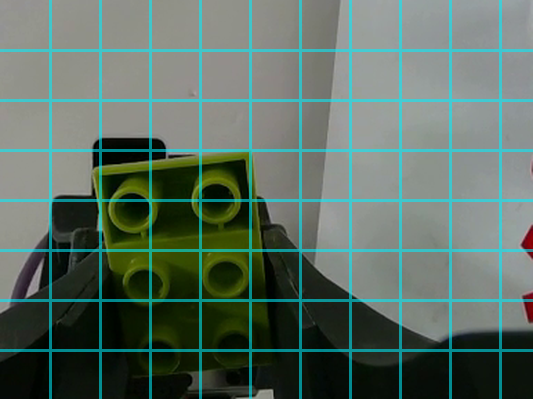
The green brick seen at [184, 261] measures 0.03 m across.
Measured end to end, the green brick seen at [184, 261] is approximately 0.05 m.
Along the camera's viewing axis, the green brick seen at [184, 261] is 0.11 m out.
